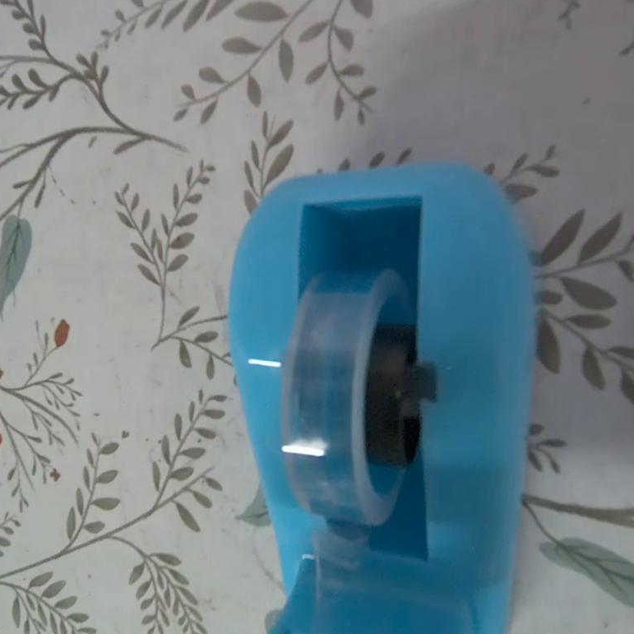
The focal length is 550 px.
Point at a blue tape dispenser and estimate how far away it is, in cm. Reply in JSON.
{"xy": [415, 514], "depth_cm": 11.2}
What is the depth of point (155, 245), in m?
0.163
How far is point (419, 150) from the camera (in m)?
0.130
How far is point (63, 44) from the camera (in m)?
0.171
